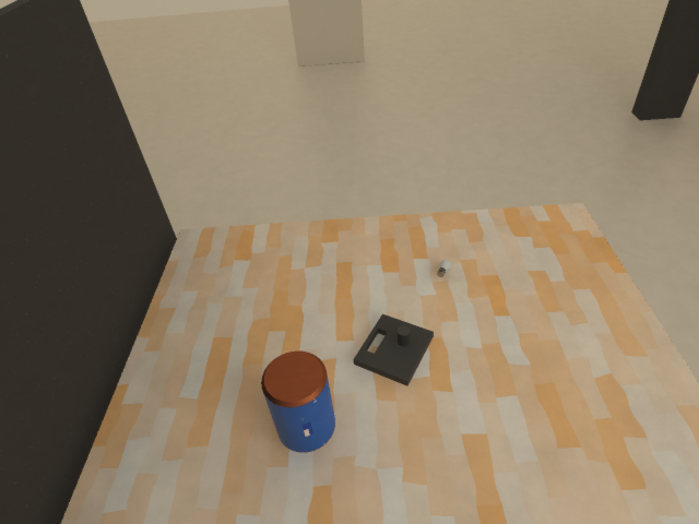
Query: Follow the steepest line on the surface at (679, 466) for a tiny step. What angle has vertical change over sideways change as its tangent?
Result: 0°
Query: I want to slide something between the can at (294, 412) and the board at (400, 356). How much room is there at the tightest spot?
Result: 0.072 metres
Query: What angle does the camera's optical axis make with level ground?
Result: 42°
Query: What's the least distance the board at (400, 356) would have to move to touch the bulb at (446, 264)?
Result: 0.117 metres
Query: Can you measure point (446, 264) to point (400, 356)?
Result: 0.197 metres
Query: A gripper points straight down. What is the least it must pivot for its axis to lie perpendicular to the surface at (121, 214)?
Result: 90°
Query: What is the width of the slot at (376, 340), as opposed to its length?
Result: 0.016 metres
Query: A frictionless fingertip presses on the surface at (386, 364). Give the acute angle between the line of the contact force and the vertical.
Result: 0°
